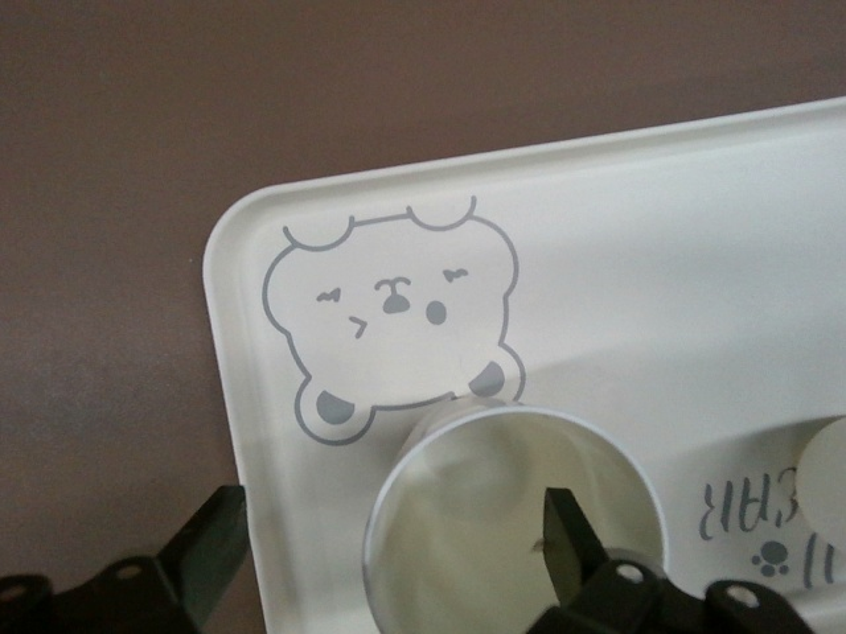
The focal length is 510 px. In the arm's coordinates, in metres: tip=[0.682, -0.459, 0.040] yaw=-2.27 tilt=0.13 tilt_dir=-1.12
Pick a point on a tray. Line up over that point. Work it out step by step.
Tray: at (661, 264)
Going straight down, the gripper lands at: (395, 516)
Offset right in the picture ≈ 0.112 m
Offset up in the picture ≈ 0.086 m
Picture right, in the arm's axes = (cos(yaw), sin(yaw)) = (cos(-2.27), sin(-2.27)) = (-0.644, -0.765)
Picture up, in the arm's axes = (-sin(yaw), cos(yaw)) = (0.765, -0.644)
Move = offset right · picture right + offset up · picture up = 0.112 · (-0.644, -0.765) + 0.086 · (0.765, -0.644) = (-0.006, -0.141) m
New position = tip + move = (0.682, -0.459) + (-0.006, -0.141) = (0.676, -0.600) m
Length of the move = √((-0.006)² + (-0.141)²) = 0.141 m
Lined up to begin with (within 0.02 m)? 0.141 ≥ 0.02, so no
